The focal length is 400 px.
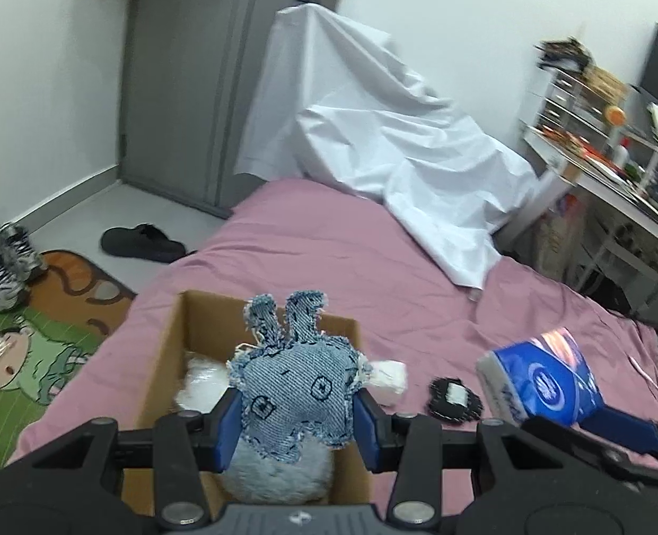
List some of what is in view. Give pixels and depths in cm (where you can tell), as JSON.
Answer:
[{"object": "crumpled white sheet", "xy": [388, 161], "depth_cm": 80.2}, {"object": "cluttered desk", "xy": [632, 177]}, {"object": "fluffy grey plush", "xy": [277, 474], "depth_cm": 24.5}, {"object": "small denim rabbit toy", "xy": [295, 389], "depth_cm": 14.4}, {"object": "cartoon floor mat", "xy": [38, 352], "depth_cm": 76.5}, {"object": "open cardboard box", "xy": [176, 352], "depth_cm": 30.3}]

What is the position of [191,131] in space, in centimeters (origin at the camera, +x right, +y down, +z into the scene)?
(-49.9, -51.2, 134.1)

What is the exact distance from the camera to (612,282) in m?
1.10

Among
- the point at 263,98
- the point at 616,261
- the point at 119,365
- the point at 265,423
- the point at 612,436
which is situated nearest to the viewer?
the point at 265,423

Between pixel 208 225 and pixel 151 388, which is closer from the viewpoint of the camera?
pixel 151 388

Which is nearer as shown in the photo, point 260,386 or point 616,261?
point 260,386

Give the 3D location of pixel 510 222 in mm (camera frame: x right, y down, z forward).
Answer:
(424, -112, 851)

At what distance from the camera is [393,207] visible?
2.322ft

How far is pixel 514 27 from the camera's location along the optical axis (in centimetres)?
87.6

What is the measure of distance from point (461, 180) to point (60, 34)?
127.4 cm

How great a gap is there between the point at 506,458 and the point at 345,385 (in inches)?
3.13

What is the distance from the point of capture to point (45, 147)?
3.468 ft

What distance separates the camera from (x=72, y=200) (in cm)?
127.1

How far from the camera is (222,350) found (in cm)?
34.4

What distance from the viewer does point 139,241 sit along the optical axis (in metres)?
1.13

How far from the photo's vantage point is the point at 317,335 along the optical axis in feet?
0.52

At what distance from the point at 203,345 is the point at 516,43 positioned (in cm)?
111.7

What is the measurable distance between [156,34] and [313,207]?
1.09m
